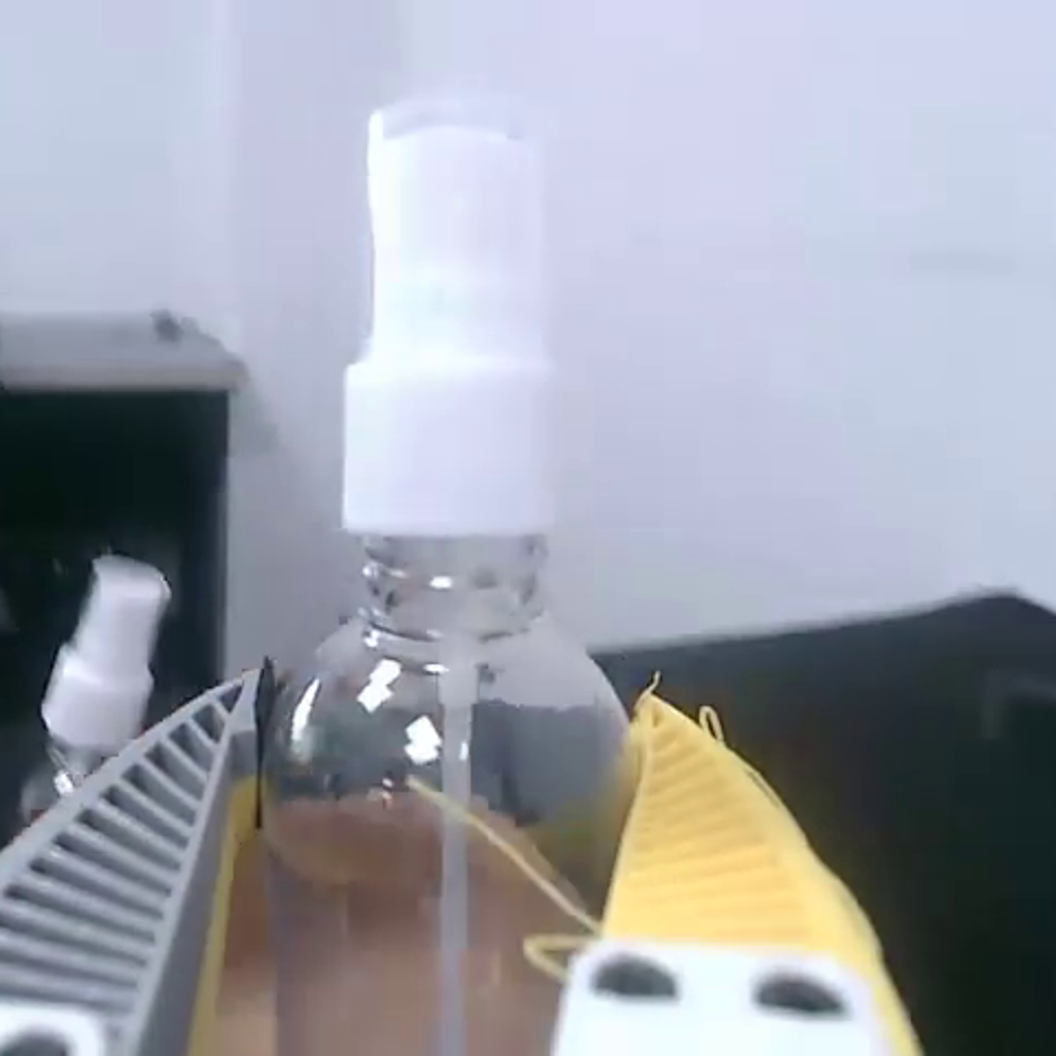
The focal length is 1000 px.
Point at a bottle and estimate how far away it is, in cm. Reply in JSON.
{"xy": [102, 683], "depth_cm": 25.0}
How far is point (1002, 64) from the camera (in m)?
0.678
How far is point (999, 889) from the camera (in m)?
0.406
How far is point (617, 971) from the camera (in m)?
0.078
